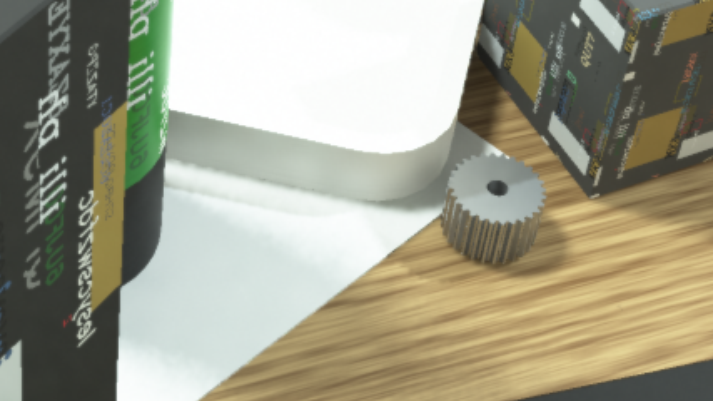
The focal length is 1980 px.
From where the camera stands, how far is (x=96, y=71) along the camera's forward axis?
1.340 ft

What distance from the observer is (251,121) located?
1.890 feet

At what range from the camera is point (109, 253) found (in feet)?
1.502

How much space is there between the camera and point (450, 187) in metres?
0.571

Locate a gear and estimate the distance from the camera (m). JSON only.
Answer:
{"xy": [493, 208], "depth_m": 0.567}

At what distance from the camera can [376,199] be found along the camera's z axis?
587 millimetres

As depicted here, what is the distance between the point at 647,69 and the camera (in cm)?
56.5
